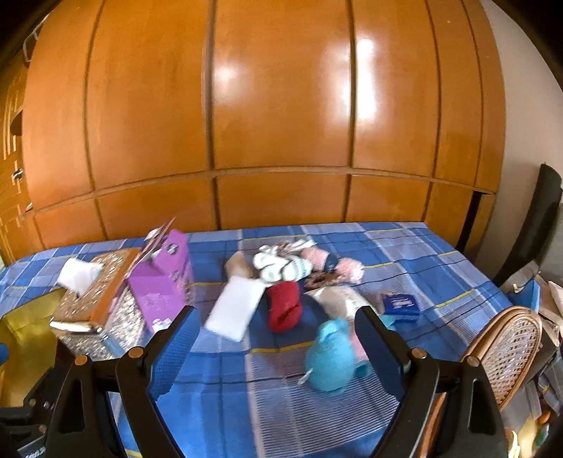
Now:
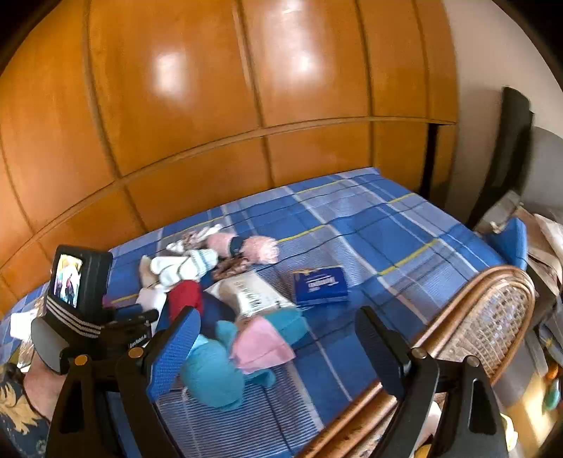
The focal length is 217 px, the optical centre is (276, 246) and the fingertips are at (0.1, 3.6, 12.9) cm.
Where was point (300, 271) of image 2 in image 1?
[385, 292]
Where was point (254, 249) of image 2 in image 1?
[349, 269]
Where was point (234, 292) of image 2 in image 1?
[341, 298]
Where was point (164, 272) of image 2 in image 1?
[266, 269]
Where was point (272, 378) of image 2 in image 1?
[368, 370]
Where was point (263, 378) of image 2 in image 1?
[362, 369]
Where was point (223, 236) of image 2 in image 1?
[320, 252]
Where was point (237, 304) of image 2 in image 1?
[343, 308]
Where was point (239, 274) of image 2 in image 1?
[338, 286]
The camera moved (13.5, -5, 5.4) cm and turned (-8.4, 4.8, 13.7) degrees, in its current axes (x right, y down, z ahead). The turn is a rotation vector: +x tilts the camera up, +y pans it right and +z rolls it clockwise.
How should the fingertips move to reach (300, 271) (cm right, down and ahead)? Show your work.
Match in image 1: (385, 292)
Lens distortion: too large to triangulate
Depth by eye ≈ 30.6 cm
Right of the camera = (x - centre x) × depth / focal length = (300 - 276) × 30.6 / 217 = 3.4 cm
Down from the camera = (y - centre y) × depth / focal length = (271 - 246) × 30.6 / 217 = 3.5 cm
Offset = (right, down, depth) - fingertips = (3.4, 3.5, 30.6) - (0.1, 3.6, 12.9) = (3.3, -0.1, 17.7) cm
If I closed now, would that point be between the fingertips? no
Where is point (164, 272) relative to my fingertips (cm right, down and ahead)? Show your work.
Match in image 1: (266, 269)
Lens distortion: too large to triangulate
Depth by eye ≈ 30.9 cm
Right of the camera ≈ -17.8 cm
Down from the camera ≈ 4.2 cm
Offset = (right, down, depth) - fingertips = (-17.8, 4.2, 30.9) - (0.1, 3.6, 12.9) = (-17.9, 0.6, 18.0) cm
If I closed now, would that point be between the fingertips? no
